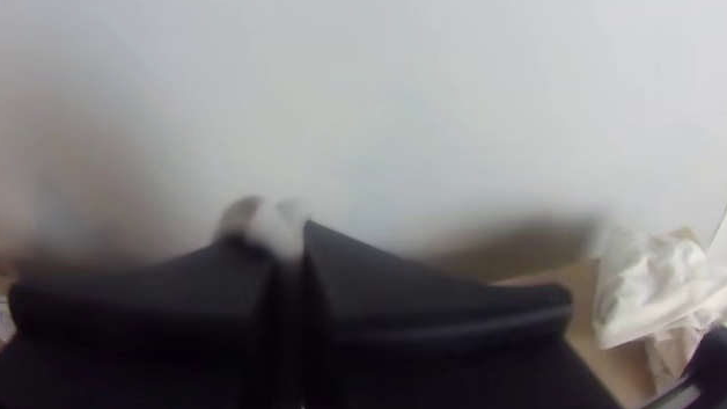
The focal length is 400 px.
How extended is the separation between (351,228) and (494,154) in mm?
207

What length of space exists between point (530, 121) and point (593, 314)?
0.227m

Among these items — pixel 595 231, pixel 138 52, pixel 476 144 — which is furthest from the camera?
pixel 595 231

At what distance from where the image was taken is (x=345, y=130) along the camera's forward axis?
0.433m

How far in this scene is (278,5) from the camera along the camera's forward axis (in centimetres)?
33.9

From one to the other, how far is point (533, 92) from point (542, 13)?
89mm

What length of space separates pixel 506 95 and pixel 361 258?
395mm

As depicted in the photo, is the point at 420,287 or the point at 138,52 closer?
the point at 420,287

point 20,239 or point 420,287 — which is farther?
point 20,239

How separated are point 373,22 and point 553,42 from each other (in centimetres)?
19.9

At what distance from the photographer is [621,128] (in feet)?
1.422

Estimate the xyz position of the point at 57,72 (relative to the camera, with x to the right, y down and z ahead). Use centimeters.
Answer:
(-38.1, -15.1, 36.8)

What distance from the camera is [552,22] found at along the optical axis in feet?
1.153

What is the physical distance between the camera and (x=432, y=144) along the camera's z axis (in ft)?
1.463

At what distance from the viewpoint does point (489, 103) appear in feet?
1.355

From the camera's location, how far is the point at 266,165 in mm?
462

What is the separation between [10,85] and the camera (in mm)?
374

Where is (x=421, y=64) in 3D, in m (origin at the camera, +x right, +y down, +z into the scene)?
(0.062, -0.139, 0.383)

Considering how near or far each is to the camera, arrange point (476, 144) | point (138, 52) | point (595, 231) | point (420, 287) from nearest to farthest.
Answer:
point (420, 287) < point (138, 52) < point (476, 144) < point (595, 231)

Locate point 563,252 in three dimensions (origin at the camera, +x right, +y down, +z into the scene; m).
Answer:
(0.317, 0.087, 0.573)

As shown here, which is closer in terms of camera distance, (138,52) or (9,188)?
(138,52)

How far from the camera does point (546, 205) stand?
511mm

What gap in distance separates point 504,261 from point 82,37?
0.646 metres
